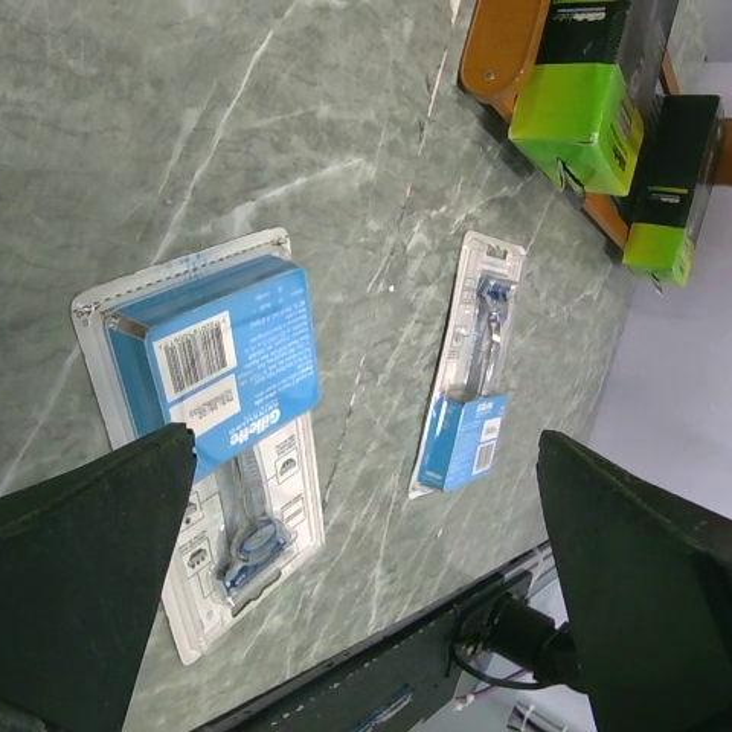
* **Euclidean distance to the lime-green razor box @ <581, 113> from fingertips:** 273 millimetres.
